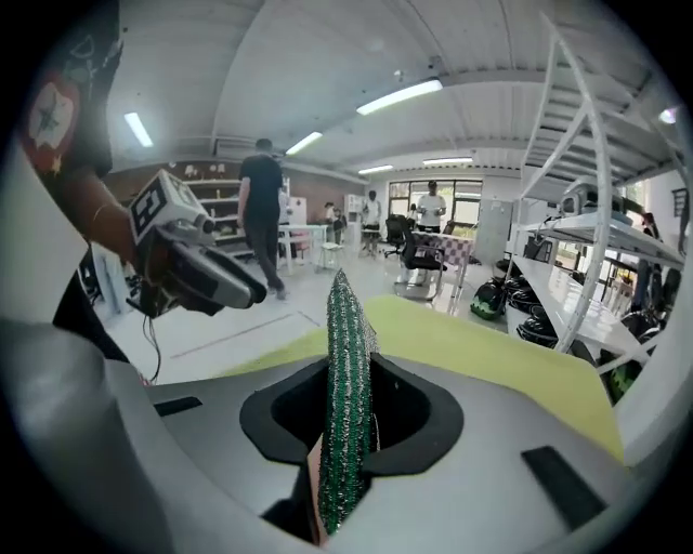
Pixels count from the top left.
what depth is the scrubber located at <350, 368> at
Tell me briefly.
Looks like 0.07 m.
distance camera pixel <373, 163>
Answer in a sentence.
I'd say 4.46 m.
Based on this photo, what's the distance between pixel <220, 183> and the scrubber located at <350, 368>? Tell me briefly.
~4.64 m
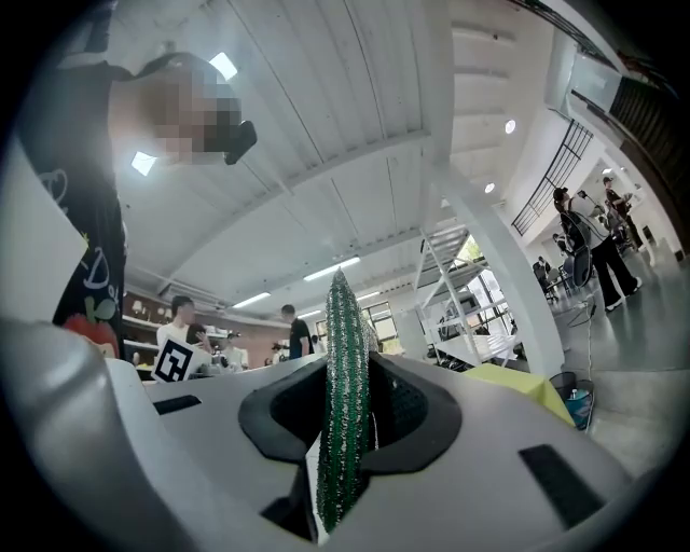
what depth is pixel <251, 185> at
Tell me briefly.
Looks like 1.65 m.
distance camera pixel <459, 286>
Answer in a sentence.
I'd say 2.21 m.
Based on this photo, what's the distance between pixel <335, 198> and pixel <385, 267>? Tell me briefly.
~2.95 m
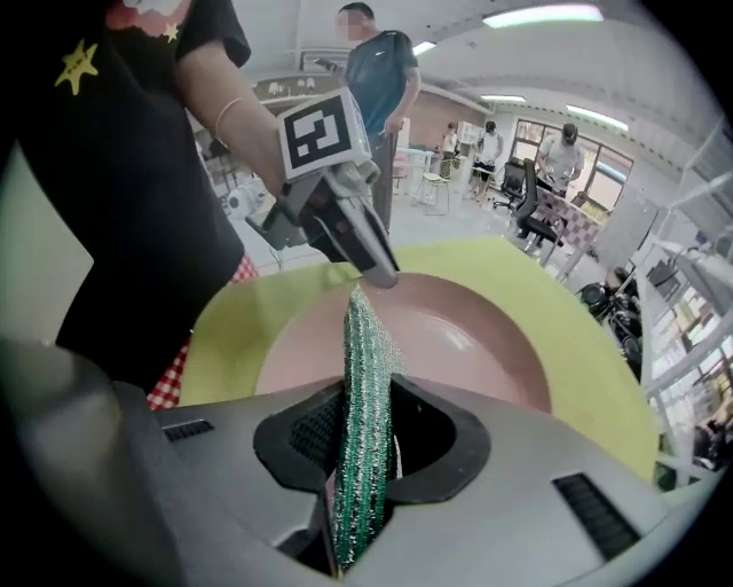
what depth is pixel <369, 266> at
Tell me briefly.
Looks like 0.17 m.
distance camera pixel <302, 276>
Answer in a sentence.
I'd say 0.23 m.
Based on this photo, what's the distance between pixel <360, 178> and pixel <309, 281>? Tell me briefly.
~0.15 m
